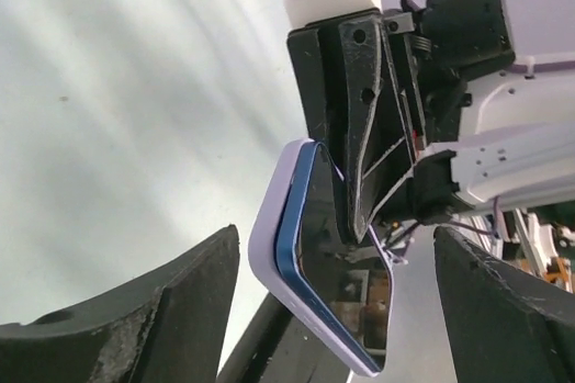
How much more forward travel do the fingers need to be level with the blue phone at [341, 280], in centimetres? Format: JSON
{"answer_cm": 1.6}
